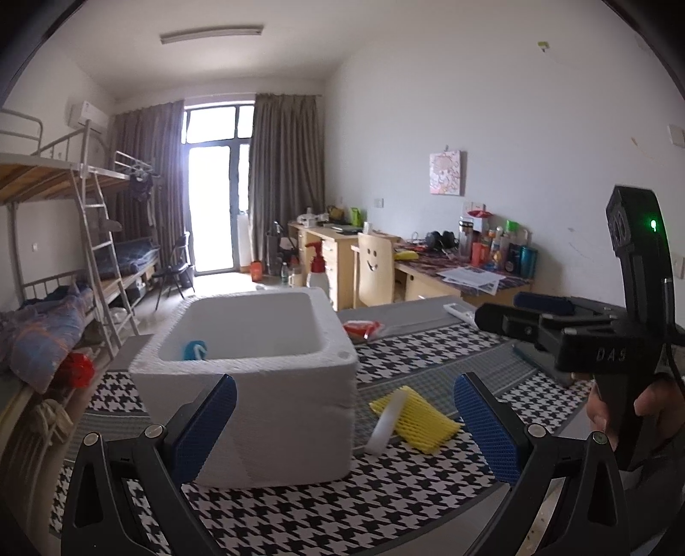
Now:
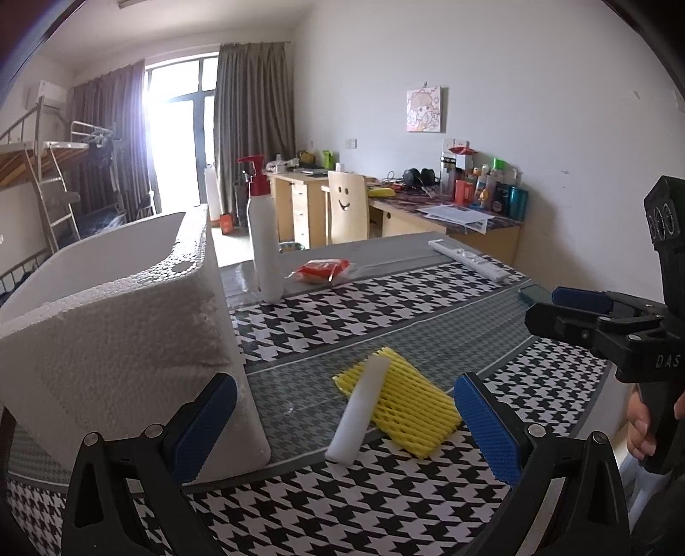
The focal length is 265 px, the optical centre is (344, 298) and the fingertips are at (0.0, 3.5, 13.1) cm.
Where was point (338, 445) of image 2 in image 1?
[372, 443]
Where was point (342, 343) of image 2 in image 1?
[375, 382]
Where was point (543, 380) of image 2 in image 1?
[528, 404]
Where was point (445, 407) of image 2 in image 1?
[444, 423]
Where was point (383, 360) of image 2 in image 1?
[403, 393]
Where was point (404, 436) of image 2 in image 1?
[415, 438]
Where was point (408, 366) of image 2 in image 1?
[420, 398]
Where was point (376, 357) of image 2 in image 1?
[399, 391]
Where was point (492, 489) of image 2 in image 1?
[473, 477]
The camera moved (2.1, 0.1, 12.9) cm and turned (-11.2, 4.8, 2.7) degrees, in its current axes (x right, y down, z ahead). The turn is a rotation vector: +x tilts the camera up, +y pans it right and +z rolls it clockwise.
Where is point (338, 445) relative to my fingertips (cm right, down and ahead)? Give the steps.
Same point in image 1: (372, 443)
Lens distortion: too large to triangulate
Depth by eye ~ 17.6 cm
Right of the camera ~ -0.5 cm
Down from the camera ~ 11.0 cm
From the fingertips = (right, down, depth) - fingertips = (-0.5, 11.0, 17.6) - (0.0, 3.5, 13.1) = (-0.5, 7.5, 4.5) cm
Would the fingertips close on that exact spot? no
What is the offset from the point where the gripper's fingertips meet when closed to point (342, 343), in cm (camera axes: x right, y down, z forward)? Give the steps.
Same point in image 1: (375, 382)
Lens distortion: too large to triangulate
Depth by eye ~ 29.4 cm
Right of the camera = (x - centre x) * depth / focal length = (342 - 344) * 29.4 / 265 = -0.2 cm
Down from the camera = (y - centre y) * depth / focal length = (343 - 298) * 29.4 / 265 = 5.0 cm
From the fingertips = (right, down, depth) - fingertips = (-0.2, 5.0, 29.4) - (0.0, 3.5, 13.1) = (-0.2, 1.5, 16.3) cm
Would the fingertips close on that exact spot? no
